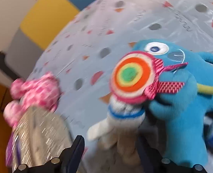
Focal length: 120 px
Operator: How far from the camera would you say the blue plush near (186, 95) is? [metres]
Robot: around 0.086 m
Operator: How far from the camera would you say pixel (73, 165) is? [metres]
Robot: around 0.071 m
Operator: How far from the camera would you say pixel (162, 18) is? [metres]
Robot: around 0.233 m
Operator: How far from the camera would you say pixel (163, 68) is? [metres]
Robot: around 0.106 m
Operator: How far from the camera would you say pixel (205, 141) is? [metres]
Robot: around 0.077 m
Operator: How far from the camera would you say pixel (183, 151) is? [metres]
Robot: around 0.081 m
